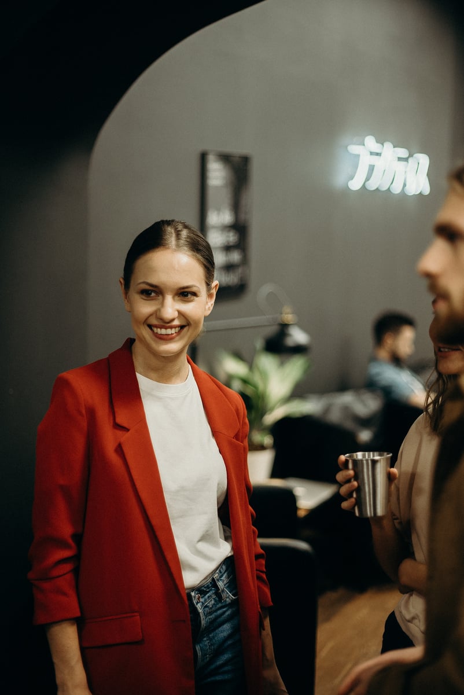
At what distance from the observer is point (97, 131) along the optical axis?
2.34 meters

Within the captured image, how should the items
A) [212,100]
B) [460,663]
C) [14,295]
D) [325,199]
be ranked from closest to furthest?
[460,663] < [14,295] < [212,100] < [325,199]

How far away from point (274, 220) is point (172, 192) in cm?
113

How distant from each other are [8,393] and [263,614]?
1009 mm

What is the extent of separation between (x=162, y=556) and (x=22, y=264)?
108cm

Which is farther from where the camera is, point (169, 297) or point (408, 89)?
point (408, 89)

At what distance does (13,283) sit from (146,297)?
30.6 inches

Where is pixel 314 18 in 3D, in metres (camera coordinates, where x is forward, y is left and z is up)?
(5.48, -0.62, 2.47)

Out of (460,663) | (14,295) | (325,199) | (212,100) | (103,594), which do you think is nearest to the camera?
(460,663)

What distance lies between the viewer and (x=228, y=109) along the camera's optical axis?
15.7 ft

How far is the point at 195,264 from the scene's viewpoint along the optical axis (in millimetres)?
1578

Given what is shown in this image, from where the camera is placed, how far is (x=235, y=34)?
4797mm

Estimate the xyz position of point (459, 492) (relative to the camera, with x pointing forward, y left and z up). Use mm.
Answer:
(945, -294, -188)

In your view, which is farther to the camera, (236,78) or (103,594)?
(236,78)

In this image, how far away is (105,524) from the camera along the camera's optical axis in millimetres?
1499

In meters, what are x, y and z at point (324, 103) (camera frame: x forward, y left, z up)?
(5.69, -0.72, 1.90)

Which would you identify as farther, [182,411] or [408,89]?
[408,89]

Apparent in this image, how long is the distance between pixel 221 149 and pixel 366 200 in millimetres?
1897

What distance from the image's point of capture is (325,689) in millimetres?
3211

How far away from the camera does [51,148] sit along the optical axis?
7.30ft

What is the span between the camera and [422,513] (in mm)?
1522

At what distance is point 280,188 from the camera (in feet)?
17.5

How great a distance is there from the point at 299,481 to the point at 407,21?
442 cm
